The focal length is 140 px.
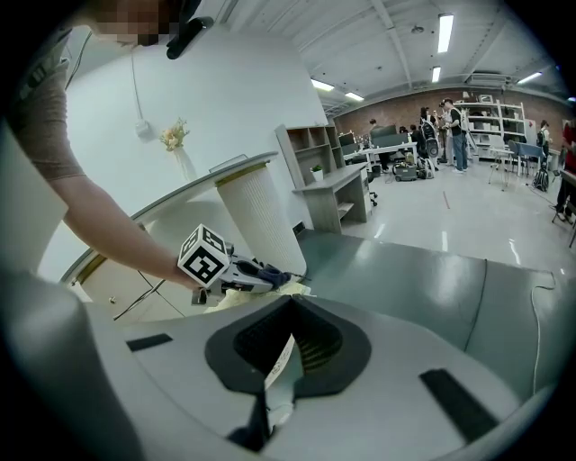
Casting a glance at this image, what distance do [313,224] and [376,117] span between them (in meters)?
5.357

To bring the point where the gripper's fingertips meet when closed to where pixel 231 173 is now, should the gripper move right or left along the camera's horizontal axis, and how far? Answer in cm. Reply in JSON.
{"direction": "left", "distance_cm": 22.8}

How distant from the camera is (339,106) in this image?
13.301 feet

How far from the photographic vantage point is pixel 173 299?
429 mm

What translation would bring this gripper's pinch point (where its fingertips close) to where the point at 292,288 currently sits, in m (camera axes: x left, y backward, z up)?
(-0.009, -0.213, -0.093)

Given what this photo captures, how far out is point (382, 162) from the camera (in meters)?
3.261

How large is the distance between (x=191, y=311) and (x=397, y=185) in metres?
3.470

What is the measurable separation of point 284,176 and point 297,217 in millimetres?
438

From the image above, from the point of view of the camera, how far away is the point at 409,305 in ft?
1.529

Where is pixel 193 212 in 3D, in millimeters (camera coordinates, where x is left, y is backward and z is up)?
(665, -795, 110)

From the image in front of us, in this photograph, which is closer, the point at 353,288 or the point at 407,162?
the point at 353,288

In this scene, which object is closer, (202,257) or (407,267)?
(202,257)

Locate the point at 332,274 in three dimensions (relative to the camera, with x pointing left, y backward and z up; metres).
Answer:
(-0.255, -0.822, -0.284)

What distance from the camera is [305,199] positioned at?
4.362 ft

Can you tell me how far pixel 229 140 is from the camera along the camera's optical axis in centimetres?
86.7

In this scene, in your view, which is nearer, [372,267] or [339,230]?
[372,267]

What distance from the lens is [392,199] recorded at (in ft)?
6.389

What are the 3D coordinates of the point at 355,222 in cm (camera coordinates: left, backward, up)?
(-84.9, -174.6, 8.8)

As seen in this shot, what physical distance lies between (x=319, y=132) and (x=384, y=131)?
234.7cm

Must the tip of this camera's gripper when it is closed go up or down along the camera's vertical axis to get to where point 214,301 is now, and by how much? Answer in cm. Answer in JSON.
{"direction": "down", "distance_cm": 9.5}

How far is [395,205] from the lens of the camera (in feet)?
5.775

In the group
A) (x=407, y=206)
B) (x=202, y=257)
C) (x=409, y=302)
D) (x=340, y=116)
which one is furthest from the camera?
(x=340, y=116)

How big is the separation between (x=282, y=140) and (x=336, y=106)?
16.625ft

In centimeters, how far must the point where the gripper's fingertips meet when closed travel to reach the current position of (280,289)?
23.5

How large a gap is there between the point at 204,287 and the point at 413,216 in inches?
83.10

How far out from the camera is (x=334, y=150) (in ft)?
5.247

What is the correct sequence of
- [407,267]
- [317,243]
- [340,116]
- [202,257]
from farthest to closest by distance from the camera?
[340,116]
[317,243]
[407,267]
[202,257]
